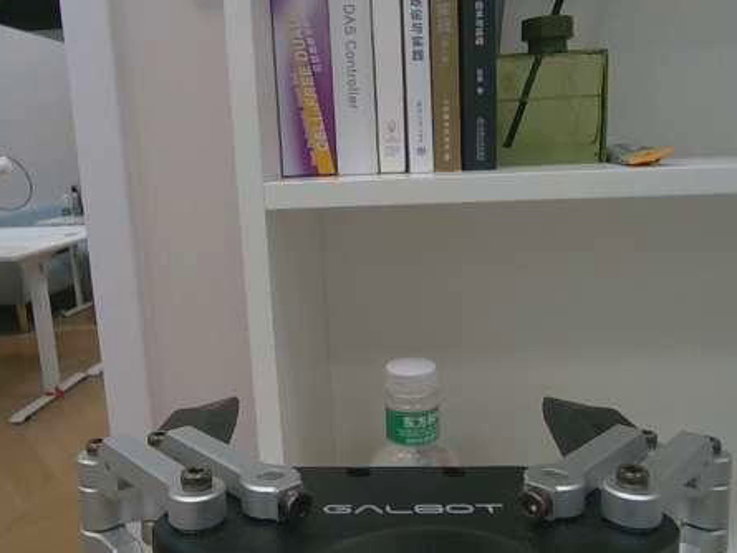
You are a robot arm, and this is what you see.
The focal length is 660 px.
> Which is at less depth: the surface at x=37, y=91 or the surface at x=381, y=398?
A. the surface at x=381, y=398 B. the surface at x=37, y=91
A
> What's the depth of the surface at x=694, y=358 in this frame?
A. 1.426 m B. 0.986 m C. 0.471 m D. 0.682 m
D
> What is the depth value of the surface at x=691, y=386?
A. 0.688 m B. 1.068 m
A
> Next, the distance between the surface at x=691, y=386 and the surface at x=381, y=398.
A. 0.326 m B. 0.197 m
A
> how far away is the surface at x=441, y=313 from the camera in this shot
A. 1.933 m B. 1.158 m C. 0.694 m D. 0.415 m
C
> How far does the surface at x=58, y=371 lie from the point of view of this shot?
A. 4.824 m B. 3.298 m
B
